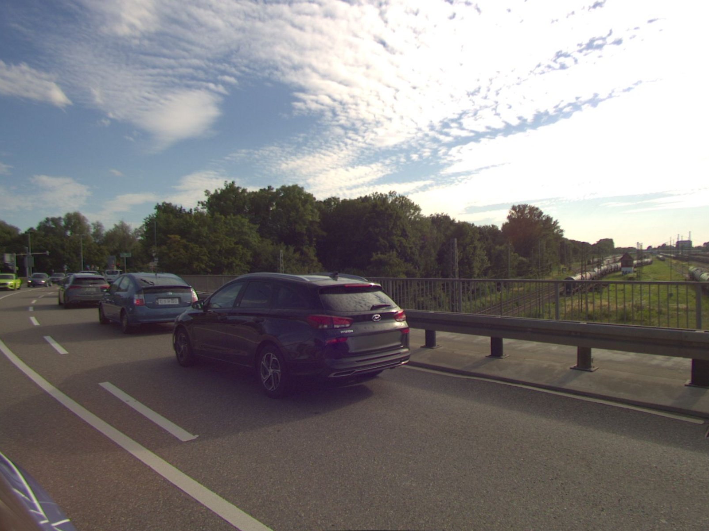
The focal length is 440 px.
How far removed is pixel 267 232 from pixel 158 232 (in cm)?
1900

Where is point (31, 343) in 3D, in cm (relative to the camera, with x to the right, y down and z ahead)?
(-708, 166, 1006)

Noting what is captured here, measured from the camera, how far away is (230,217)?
260ft

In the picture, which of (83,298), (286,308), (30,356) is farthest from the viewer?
(83,298)

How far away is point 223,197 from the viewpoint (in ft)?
258

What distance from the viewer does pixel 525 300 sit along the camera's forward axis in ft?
30.3

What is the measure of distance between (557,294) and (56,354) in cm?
971

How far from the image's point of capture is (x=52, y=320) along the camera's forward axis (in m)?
14.9

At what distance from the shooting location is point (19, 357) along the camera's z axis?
8207 millimetres

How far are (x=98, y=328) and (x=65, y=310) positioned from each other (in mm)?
8136

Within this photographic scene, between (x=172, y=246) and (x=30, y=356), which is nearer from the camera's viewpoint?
(x=30, y=356)

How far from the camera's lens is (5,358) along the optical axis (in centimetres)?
825

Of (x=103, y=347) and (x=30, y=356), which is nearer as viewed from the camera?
(x=30, y=356)

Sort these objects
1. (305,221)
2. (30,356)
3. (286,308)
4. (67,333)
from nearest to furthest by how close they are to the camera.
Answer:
(286,308) < (30,356) < (67,333) < (305,221)

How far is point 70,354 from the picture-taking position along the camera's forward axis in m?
8.57

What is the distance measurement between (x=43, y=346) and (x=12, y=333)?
2903 millimetres

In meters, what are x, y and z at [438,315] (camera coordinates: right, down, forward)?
(1.39, 0.81, 7.27)

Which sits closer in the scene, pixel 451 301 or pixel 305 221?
pixel 451 301

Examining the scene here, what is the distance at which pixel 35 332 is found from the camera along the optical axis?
463 inches

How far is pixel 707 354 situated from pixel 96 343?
10.9 metres

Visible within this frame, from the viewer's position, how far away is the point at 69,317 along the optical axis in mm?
15910

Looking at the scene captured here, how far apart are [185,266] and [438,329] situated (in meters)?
54.3

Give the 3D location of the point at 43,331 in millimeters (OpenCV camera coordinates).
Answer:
(-8121, 1669, 11986)
